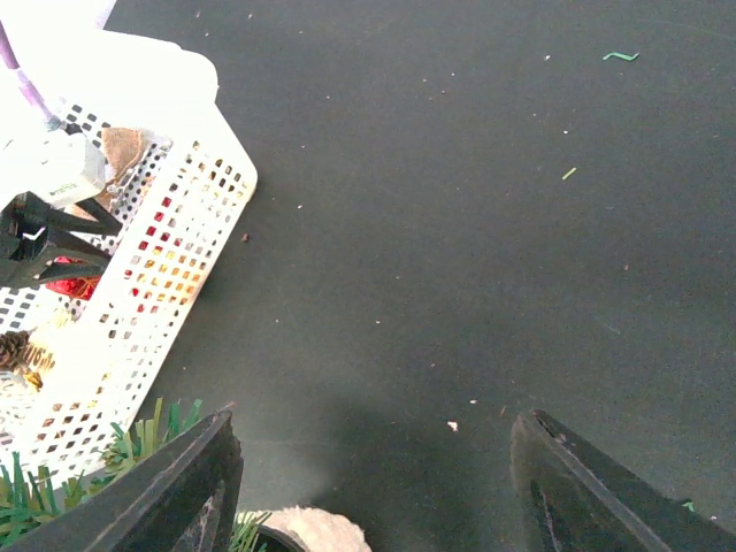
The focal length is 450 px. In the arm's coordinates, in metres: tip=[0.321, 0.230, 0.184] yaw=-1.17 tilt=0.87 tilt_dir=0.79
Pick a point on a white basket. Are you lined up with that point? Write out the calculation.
White basket: pixel (190, 190)
Going straight down, the gripper lands at: (505, 432)
Gap right in the picture ≈ -0.175 m
Gap up in the picture ≈ 0.150 m
Picture right, in the arm's axes = (cos(yaw), sin(yaw)) = (cos(-1.17), sin(-1.17)) = (0.390, -0.921)
Picture up, in the arm's axes = (-sin(yaw), cos(yaw)) = (0.921, 0.390)
Move = gap right × picture right + gap up × picture up = -0.175 × (0.390, -0.921) + 0.150 × (0.921, 0.390) = (0.070, 0.220) m
Goal = tip + move = (0.321, 0.230) + (0.070, 0.220) = (0.391, 0.450) m
Distance to move = √(0.070² + 0.220²) = 0.231 m
Lined up (within 0.02 m)? 0.231 ≥ 0.02, so no
